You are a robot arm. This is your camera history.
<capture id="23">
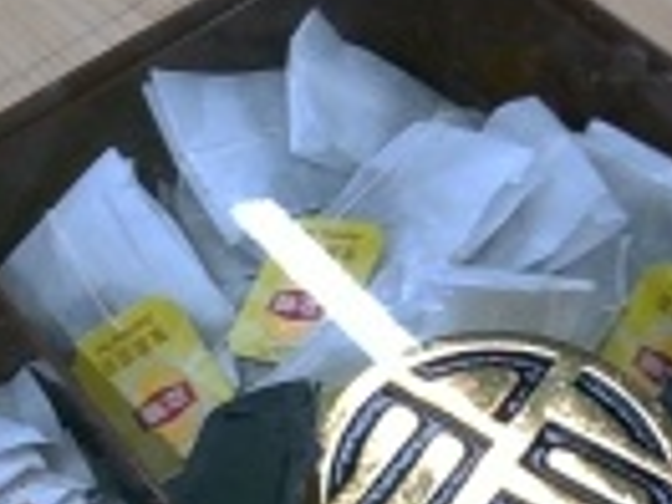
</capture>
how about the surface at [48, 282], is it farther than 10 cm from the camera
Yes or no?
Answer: Yes
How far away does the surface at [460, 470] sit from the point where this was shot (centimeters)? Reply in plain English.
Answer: In camera coordinates, the surface at [460, 470] has a depth of 8.8 cm.
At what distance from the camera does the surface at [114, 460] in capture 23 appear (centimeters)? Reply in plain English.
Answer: Judging by eye, the surface at [114, 460] in capture 23 is 20.6 cm from the camera.
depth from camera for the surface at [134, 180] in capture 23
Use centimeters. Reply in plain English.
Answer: The estimated depth of the surface at [134, 180] in capture 23 from the camera is 23.0 cm.
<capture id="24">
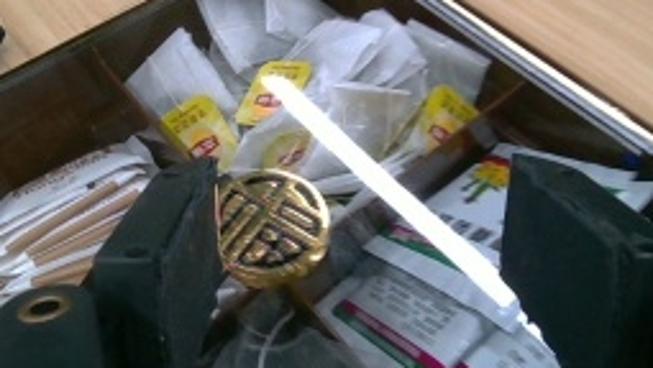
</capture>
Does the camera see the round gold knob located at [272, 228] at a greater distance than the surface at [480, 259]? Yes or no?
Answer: No
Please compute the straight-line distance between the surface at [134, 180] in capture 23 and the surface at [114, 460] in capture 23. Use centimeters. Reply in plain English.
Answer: The real-world distance between the surface at [134, 180] in capture 23 and the surface at [114, 460] in capture 23 is approximately 5.8 cm.
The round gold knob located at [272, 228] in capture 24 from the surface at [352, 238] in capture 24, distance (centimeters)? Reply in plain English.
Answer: distance from the round gold knob located at [272, 228] in capture 24 to the surface at [352, 238] in capture 24 is roughly 4.5 cm
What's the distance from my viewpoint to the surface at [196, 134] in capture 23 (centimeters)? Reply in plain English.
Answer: The camera is separated from the surface at [196, 134] in capture 23 by 23.4 cm.
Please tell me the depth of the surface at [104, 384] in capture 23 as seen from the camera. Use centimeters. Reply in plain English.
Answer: Judging by eye, the surface at [104, 384] in capture 23 is 21.8 cm from the camera.
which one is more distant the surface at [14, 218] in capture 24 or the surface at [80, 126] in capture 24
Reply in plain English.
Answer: Seen from the camera, of the surface at [14, 218] in capture 24 and the surface at [80, 126] in capture 24 the further one is the surface at [80, 126] in capture 24.
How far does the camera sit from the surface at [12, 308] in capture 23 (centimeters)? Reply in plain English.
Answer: Relative to the camera, the surface at [12, 308] in capture 23 sits at a depth of 21.2 cm.
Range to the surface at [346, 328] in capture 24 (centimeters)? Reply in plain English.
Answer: The surface at [346, 328] in capture 24 lies at roughly 19.6 cm from the camera.
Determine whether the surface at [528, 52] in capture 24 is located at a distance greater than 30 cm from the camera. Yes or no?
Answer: No
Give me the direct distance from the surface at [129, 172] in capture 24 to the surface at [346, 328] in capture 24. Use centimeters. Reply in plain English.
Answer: As the crow flies, the surface at [129, 172] in capture 24 to the surface at [346, 328] in capture 24 is 10.0 cm.
